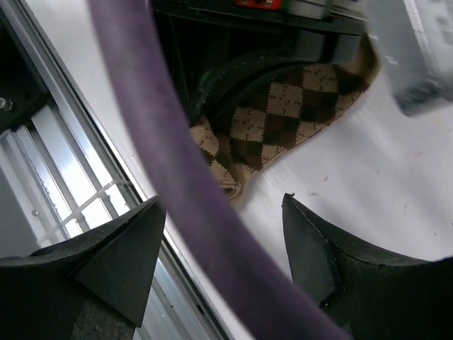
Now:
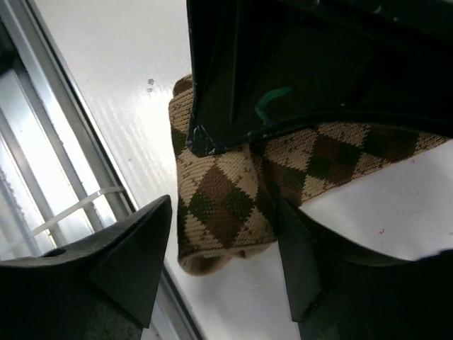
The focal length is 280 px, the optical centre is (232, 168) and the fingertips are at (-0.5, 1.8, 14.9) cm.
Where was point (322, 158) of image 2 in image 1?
[272, 130]
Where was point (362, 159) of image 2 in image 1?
[300, 126]
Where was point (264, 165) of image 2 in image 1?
[231, 142]
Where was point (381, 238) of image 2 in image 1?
[326, 184]
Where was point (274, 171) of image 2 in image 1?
[239, 145]
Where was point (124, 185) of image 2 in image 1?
[131, 179]
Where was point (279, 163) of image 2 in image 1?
[242, 139]
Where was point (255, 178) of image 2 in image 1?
[216, 143]
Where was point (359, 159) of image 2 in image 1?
[299, 126]
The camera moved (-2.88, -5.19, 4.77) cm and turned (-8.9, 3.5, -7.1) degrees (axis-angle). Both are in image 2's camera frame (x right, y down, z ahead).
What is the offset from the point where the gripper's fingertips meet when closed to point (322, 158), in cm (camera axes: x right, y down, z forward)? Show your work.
Same point in image 1: (272, 130)
Lens distortion: small
Without the rotation = (272, 130) rotated by (8.9, -3.5, 7.1) degrees = (263, 89)
Shift in y = 89 - 158 = -69 px
Pixels from centre = 89 - 168 = -79 px
Depth = (focal length * move down - pixels from centre * move ahead) / shift = (280 * (-5.19) - (-79) * 4.77) / (-69) = (-1453.2 - (-376.83)) / (-69) = -1076.37 / (-69) = 15.6 cm
Right of the camera = (x - centre x) * depth / focal length = (322 - 232) * 15.6 / 280 = 5.0 cm
Down from the camera = (y - centre y) * depth / focal length = (158 - 168) * 15.6 / 280 = -0.6 cm
Offset = (right, down, depth) - fingertips = (5.0, -0.6, 15.6) - (-0.5, 1.8, 14.9) = (5.5, -2.4, 0.7) cm
If I closed now, would that point be between the fingertips? no
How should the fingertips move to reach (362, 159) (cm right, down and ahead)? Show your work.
Same point in image 1: (300, 126)
Lens distortion: small
Without the rotation = (300, 126) rotated by (8.9, -3.5, 7.1) degrees = (292, 89)
Shift in x = 292 - 362 = -70 px
Pixels from centre = 292 - 232 = 60 px
Depth = (focal length * move right - pixels from centre * move ahead) / shift = (280 * (-2.88) - 60 * 4.77) / (-70) = (-806.4 - 286.2) / (-70) = -1092.6 / (-70) = 15.6 cm
Right of the camera = (x - centre x) * depth / focal length = (362 - 232) * 15.6 / 280 = 7.2 cm
Down from the camera = (y - centre y) * depth / focal length = (159 - 168) * 15.6 / 280 = -0.5 cm
Offset = (right, down, depth) - fingertips = (7.2, -0.5, 15.6) - (-0.5, 1.8, 14.9) = (7.7, -2.3, 0.7) cm
If I closed now, would that point be between the fingertips? no
